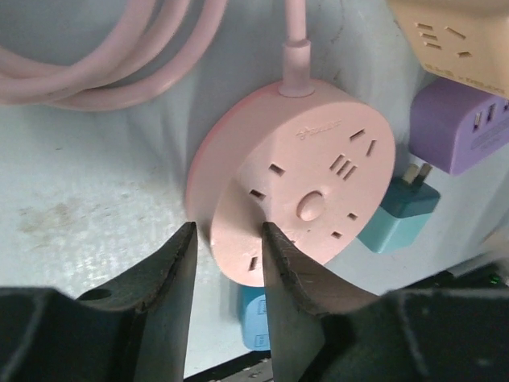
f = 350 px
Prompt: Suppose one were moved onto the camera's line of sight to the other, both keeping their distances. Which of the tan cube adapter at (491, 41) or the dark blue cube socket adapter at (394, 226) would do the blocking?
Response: the tan cube adapter

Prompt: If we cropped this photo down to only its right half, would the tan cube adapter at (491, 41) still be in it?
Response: yes

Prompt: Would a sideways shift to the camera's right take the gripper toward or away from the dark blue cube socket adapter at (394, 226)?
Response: toward

